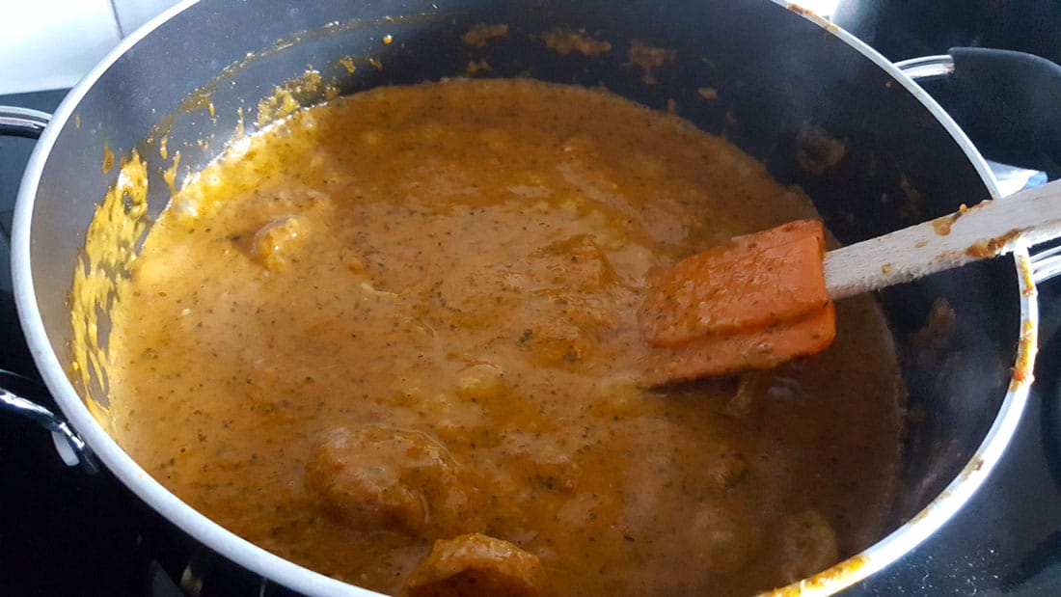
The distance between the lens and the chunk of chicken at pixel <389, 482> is 333mm.
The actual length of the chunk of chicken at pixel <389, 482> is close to 47mm.
